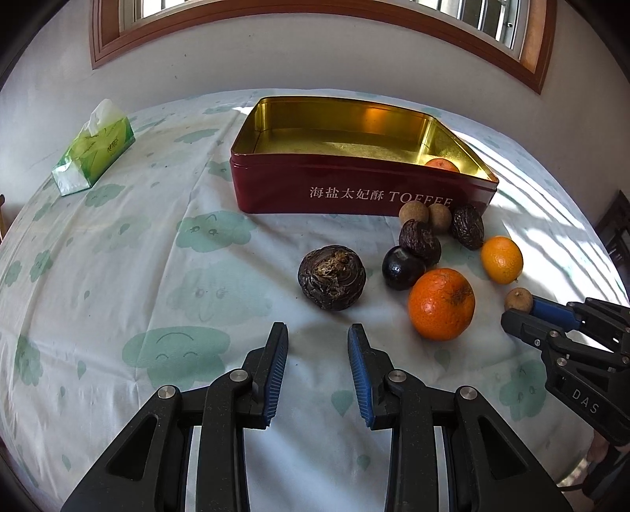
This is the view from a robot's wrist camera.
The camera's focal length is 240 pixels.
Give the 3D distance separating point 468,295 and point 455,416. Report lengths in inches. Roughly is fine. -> That's roughly 3in.
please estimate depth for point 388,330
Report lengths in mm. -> Close to 132mm.
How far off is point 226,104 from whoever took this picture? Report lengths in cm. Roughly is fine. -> Maybe 37cm.
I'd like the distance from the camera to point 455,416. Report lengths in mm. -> Looks like 60mm.
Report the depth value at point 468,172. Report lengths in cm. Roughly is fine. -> I'd say 21cm.
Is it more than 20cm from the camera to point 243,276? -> no
